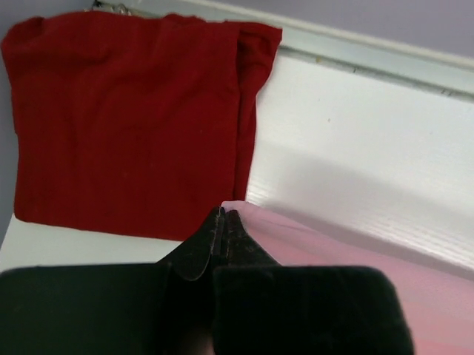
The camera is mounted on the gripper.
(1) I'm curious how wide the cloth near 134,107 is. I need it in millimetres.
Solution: Approximately 243 millimetres.
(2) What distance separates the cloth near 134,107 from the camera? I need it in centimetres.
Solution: Approximately 26.8 centimetres.
